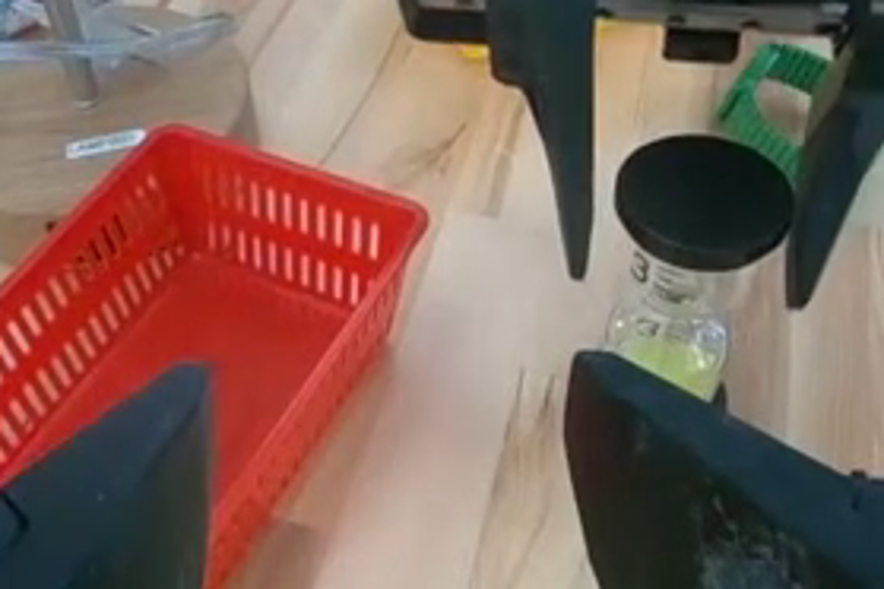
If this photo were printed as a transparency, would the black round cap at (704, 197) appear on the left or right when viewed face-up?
Right
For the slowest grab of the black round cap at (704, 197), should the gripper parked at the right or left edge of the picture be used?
Left
